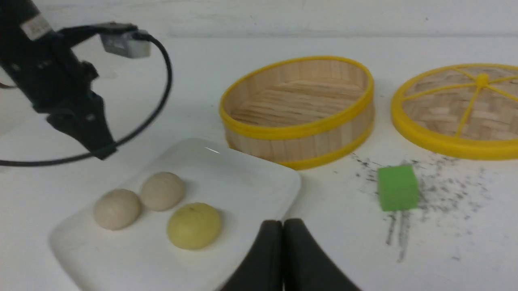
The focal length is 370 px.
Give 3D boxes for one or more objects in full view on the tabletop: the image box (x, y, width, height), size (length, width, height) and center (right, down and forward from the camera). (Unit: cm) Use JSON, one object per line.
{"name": "green block", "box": [378, 165, 42, 46], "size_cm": [3.7, 2.9, 3.4], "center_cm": [14.4, 4.8, 38.2]}

